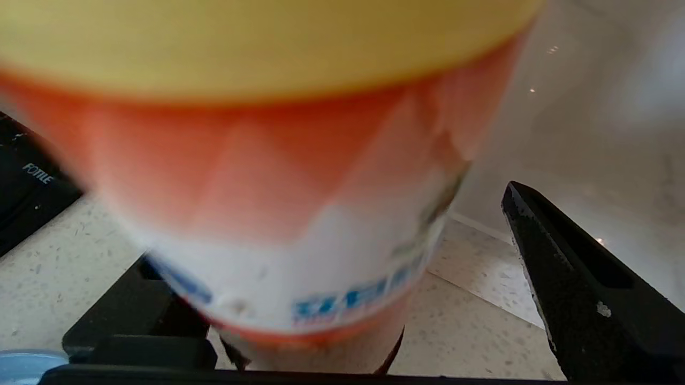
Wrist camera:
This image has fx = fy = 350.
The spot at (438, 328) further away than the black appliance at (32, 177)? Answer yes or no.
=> no
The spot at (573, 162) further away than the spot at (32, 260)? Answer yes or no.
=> no
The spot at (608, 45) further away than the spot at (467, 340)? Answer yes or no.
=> no
